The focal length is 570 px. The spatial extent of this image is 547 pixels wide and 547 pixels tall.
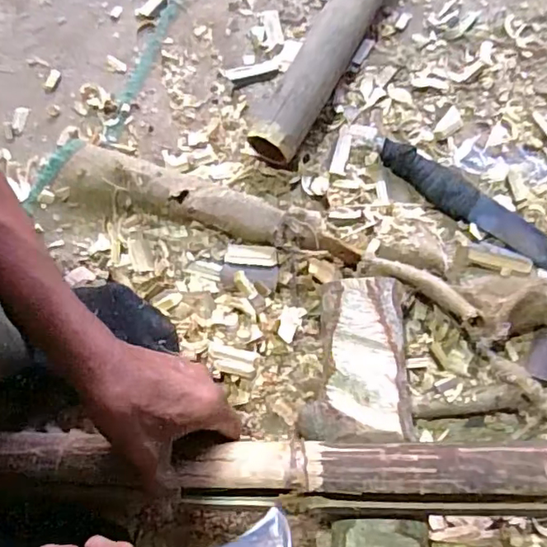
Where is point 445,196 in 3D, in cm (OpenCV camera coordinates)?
(16.9, -7.4, 57.6)

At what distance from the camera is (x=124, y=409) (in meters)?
0.374

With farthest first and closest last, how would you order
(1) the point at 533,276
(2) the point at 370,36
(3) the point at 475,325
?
(2) the point at 370,36, (1) the point at 533,276, (3) the point at 475,325

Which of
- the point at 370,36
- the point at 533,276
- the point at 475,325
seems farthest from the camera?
the point at 370,36

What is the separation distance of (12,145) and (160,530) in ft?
1.346

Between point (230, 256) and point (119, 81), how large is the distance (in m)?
0.229

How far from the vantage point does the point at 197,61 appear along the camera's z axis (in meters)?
0.617

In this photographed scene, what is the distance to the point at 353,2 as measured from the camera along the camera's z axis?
577mm

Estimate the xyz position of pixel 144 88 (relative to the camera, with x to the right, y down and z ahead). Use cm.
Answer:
(-13.4, -19.1, 60.5)

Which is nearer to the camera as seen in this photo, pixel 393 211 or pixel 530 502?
pixel 530 502

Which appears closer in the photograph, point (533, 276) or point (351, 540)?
point (351, 540)

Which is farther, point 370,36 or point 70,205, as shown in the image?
point 370,36

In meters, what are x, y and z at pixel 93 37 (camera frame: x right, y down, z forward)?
(-0.193, -0.251, 0.627)

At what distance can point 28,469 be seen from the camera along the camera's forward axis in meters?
0.438

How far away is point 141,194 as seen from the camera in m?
0.552

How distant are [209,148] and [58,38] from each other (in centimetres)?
21.1

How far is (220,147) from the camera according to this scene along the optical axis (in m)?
0.586

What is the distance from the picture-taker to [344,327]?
19.16 inches

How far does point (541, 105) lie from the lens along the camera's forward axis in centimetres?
61.1

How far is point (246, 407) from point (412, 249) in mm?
218

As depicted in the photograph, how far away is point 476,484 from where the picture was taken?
410mm

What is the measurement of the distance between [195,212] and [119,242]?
8.3 cm

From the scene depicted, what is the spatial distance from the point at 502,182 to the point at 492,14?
7.57 inches
